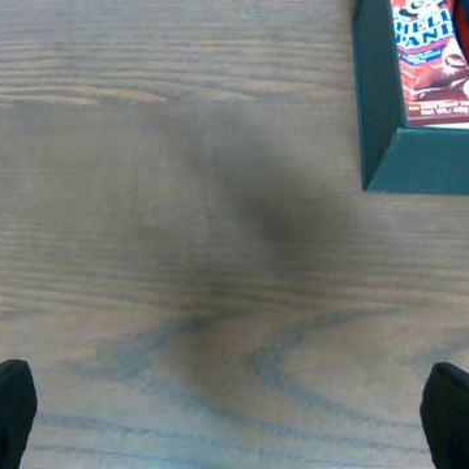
Using the camera on my hand, how far up or down is the red snack bag seen at (443, 97) from where I point? Tell me briefly. Answer: That's 3.1 cm up, gripper frame.
In the approach direction, what's the distance between the fingertips and the red snack bag seen at (443, 97)? Tell me briefly. Answer: Still 22.9 cm.
the box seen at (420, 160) less than 10 cm from the end effector fingertips
Write 1 for yes and 0 for no. Answer: 0
